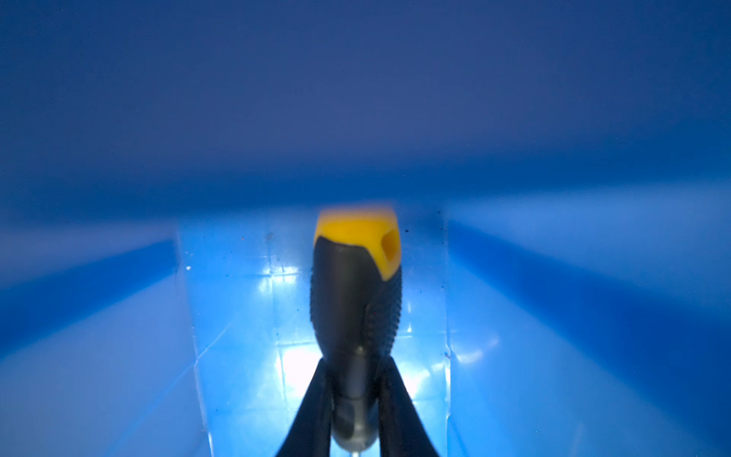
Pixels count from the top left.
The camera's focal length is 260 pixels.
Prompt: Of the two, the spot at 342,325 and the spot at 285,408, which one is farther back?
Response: The spot at 285,408 is the farther one.

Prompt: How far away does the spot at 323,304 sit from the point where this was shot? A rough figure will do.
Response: It's about 79 millimeters away.

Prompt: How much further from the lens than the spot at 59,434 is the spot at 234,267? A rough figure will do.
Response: 51 millimeters behind.

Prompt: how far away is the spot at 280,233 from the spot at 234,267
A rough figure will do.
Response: My estimate is 27 millimeters.

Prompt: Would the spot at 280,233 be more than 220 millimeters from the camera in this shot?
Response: no

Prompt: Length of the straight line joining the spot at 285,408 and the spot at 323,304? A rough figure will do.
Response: That's roughly 91 millimeters.

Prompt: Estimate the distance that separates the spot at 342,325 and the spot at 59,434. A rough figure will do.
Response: ~83 millimeters

